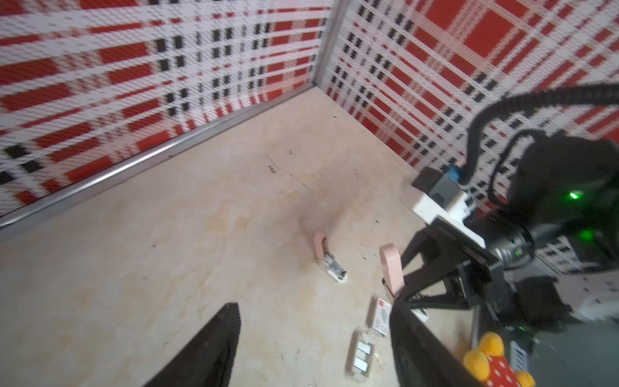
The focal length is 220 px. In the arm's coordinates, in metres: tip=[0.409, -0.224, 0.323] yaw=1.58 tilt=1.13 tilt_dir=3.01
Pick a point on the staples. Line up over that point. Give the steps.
Staples: at (359, 355)
Where the gripper would land: (253, 354)
Offset right in the picture ≈ 0.181 m
Offset up in the picture ≈ -0.001 m
Picture right, in the arm's axes = (cos(yaw), sin(yaw)) = (cos(1.58), sin(1.58)) = (-0.009, 1.000)
Picture up, in the arm's axes = (-sin(yaw), cos(yaw)) = (-1.000, -0.009)
Move = offset right × picture right + offset up × picture up = 0.181 × (-0.009, 1.000) + (-0.001) × (-1.000, -0.009) = (-0.001, 0.181) m
Goal = tip + move = (0.409, -0.224) + (-0.001, 0.181) = (0.408, -0.043) m
Distance to move = √((-0.001)² + 0.181²) = 0.181 m
Lined up to begin with (within 0.02 m)? 0.181 ≥ 0.02, so no
